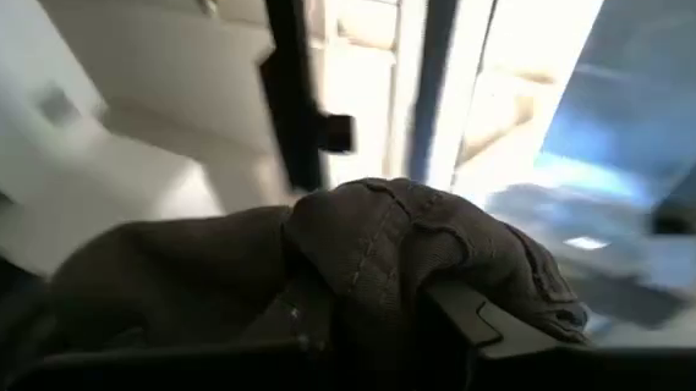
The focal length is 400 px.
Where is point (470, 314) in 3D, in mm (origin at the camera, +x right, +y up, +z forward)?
(22, -21, 70)

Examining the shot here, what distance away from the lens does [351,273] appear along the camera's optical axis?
7.4 centimetres

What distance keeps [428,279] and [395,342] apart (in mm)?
18

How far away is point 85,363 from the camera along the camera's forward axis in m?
0.034

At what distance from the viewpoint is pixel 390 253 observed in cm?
8.0

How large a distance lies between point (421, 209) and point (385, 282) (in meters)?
0.021

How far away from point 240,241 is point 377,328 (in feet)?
0.139

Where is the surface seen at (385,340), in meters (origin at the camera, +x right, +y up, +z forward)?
(0.007, -0.026, 0.070)

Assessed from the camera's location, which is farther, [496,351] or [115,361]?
[496,351]

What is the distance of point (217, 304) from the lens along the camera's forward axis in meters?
0.099

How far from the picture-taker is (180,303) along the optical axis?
101 mm

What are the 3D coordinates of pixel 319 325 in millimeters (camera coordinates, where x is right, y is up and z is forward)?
(-4, -21, 63)

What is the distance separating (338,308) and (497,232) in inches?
1.58

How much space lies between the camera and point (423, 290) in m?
0.081

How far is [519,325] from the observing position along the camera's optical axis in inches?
2.58

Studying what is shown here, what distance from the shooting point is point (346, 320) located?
0.235ft

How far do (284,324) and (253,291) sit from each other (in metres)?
0.033

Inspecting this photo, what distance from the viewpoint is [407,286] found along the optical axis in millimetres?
79

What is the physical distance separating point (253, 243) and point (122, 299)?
0.129ft
